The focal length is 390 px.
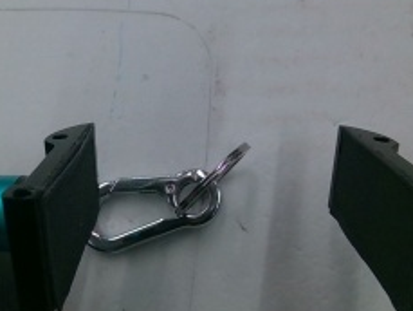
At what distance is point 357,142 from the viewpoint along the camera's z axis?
9.1 cm

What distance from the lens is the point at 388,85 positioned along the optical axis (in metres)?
0.139

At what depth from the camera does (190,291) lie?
0.127 metres

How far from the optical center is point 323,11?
149mm

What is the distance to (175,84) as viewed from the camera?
0.146m

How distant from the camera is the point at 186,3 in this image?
0.155 meters

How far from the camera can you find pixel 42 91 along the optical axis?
15.0cm

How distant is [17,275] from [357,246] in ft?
0.239

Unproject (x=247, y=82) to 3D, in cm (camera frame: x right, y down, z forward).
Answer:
(1.5, -2.7, 14.4)

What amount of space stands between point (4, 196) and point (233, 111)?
0.090m

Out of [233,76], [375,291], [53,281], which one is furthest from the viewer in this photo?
[233,76]

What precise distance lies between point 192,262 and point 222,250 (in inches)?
0.42

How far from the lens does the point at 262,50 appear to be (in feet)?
0.481

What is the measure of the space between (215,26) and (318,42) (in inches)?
1.54

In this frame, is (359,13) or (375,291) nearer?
(375,291)

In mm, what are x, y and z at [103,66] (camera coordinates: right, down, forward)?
(-41, -35, 151)

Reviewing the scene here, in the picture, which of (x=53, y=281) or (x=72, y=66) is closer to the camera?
(x=53, y=281)

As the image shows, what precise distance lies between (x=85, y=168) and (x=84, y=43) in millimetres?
82

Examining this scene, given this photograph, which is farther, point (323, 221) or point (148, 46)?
point (148, 46)

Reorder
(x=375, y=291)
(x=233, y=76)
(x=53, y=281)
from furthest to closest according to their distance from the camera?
1. (x=233, y=76)
2. (x=375, y=291)
3. (x=53, y=281)

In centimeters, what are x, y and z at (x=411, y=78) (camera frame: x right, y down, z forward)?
(7.1, -2.7, 13.9)

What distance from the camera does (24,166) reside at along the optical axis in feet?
0.467

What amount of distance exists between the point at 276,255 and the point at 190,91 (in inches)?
2.54
